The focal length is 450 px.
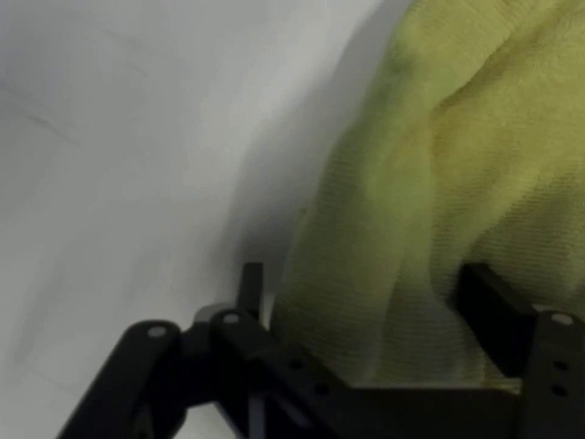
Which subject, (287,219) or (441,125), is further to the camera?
(287,219)

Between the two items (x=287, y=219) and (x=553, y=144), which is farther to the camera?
(x=287, y=219)

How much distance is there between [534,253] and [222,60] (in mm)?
125

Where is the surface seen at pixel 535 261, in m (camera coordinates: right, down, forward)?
(0.077, 0.013, 0.145)

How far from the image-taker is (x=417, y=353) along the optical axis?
0.15 metres

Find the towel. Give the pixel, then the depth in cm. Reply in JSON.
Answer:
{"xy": [509, 182], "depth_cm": 14.6}

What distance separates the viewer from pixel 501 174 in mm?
146

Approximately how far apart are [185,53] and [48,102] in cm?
5.4

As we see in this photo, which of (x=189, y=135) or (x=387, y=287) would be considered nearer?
(x=387, y=287)

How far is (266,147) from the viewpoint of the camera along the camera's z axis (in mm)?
167

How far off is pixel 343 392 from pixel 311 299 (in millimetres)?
48

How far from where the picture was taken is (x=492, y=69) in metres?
0.14

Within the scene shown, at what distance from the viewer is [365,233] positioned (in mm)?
132

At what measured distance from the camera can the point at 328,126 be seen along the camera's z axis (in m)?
0.17

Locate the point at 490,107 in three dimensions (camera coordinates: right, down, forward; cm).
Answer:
(6.3, -3.6, 14.5)

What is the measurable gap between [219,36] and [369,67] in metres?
0.06

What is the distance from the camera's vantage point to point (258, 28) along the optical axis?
162 millimetres

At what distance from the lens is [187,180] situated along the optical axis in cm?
16.8
